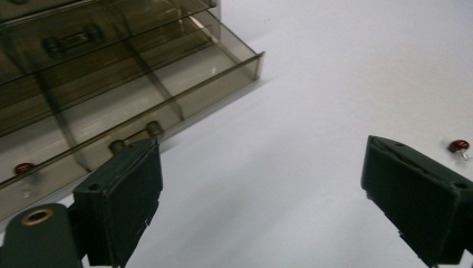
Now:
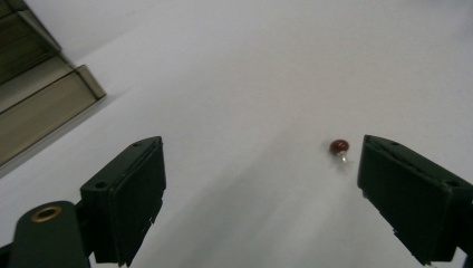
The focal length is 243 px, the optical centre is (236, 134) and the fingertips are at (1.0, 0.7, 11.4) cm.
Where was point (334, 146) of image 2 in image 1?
[455, 144]
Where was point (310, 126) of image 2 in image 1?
[429, 127]
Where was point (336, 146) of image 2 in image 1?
[457, 145]
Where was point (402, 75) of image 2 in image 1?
out of view
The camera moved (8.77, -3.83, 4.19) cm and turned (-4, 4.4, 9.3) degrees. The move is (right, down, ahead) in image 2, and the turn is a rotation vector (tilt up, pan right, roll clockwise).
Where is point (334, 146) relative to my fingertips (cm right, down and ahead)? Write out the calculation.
Same point in image 1: (455, 144)
Lens distortion: small
Without the rotation = (455, 144) rotated by (4, -4.4, -9.3) degrees = (422, 95)
Parallax in x = 422 - 334 = 88 px
Pixels from centre = 422 - 236 = 186 px
Depth = (focal length * move right - pixels from centre * move ahead) / parallax = (243 * 8.77 - 186 * 4.19) / 88 = (2131.11 - 779.34) / 88 = 1351.77 / 88 = 15.4 cm
Right of the camera = (x - centre x) * depth / focal length = (334 - 236) * 15.4 / 243 = 6.2 cm
Down from the camera = (y - centre y) * depth / focal length = (146 - 134) * 15.4 / 243 = 0.8 cm
Offset = (right, down, depth) - fingertips = (6.2, 0.8, 15.4) - (1.0, 0.7, 11.4) = (5.2, 0.1, 4.0) cm
If I closed now, would that point be between the fingertips? no
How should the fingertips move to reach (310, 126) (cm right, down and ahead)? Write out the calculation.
Same point in image 1: (429, 127)
Lens distortion: small
Without the rotation = (429, 127) rotated by (4, -4.4, -9.3) degrees = (397, 83)
Parallax in x = 397 - 310 = 87 px
Pixels from centre = 397 - 236 = 161 px
Depth = (focal length * move right - pixels from centre * move ahead) / parallax = (243 * 8.77 - 161 * 4.19) / 87 = (2131.11 - 674.59) / 87 = 1456.52 / 87 = 16.7 cm
Right of the camera = (x - centre x) * depth / focal length = (310 - 236) * 16.7 / 243 = 5.1 cm
Down from the camera = (y - centre y) * depth / focal length = (126 - 134) * 16.7 / 243 = -0.5 cm
Offset = (right, down, depth) - fingertips = (5.1, -0.5, 16.7) - (1.0, 0.7, 11.4) = (4.1, -1.2, 5.3) cm
If I closed now, would that point be between the fingertips? no
